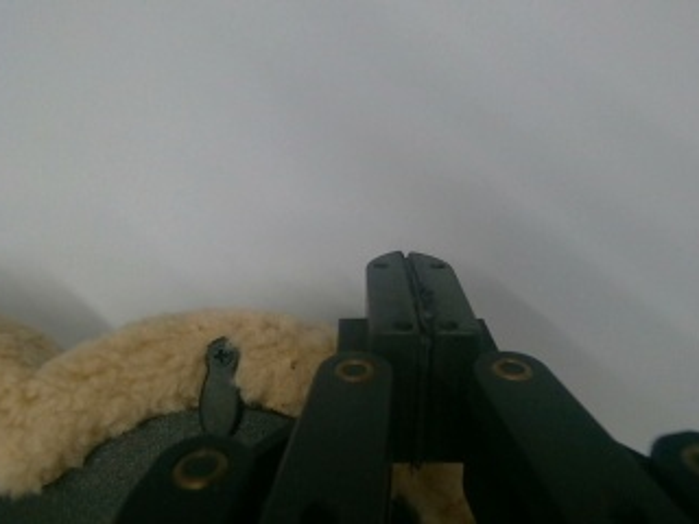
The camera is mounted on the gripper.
1. Calculate the distance from the spot at pixel (562, 228) to the spot at pixel (29, 426).
[A] 4 cm [B] 6 cm [C] 9 cm [D] 14 cm
[D] 14 cm
2. what depth is the spot at pixel (29, 426) at
[A] 40 cm [B] 19 cm [C] 9 cm [D] 82 cm
[C] 9 cm
3. the depth at the spot at pixel (263, 199)?
[A] 47 cm [B] 26 cm [C] 14 cm
[C] 14 cm
4. the depth at the spot at pixel (239, 118)?
[A] 28 cm [B] 15 cm
[B] 15 cm
